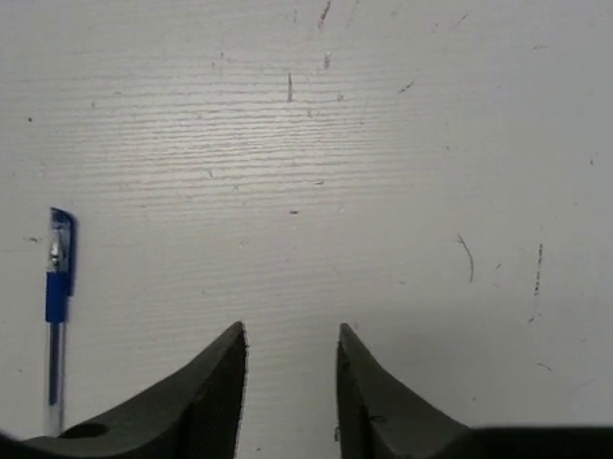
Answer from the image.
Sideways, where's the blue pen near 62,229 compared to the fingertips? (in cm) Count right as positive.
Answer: -13.8
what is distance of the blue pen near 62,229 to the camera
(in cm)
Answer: 30.1
